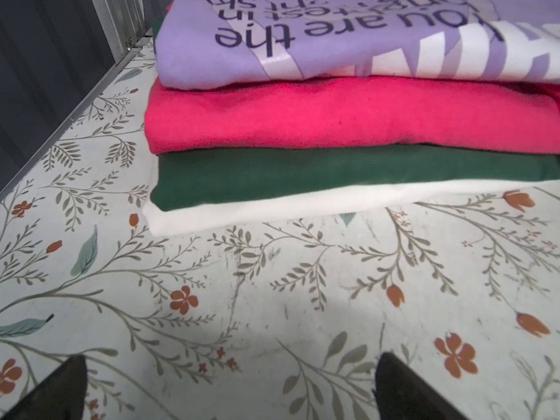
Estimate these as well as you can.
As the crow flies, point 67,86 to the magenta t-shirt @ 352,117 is 35 cm.
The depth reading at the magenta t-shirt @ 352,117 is 14 cm.
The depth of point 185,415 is 12 cm.
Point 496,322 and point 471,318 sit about 1 cm from each other.
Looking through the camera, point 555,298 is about 16 cm away.
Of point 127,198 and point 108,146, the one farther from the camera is point 108,146.
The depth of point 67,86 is 31 cm.
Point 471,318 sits 15 cm from the camera.
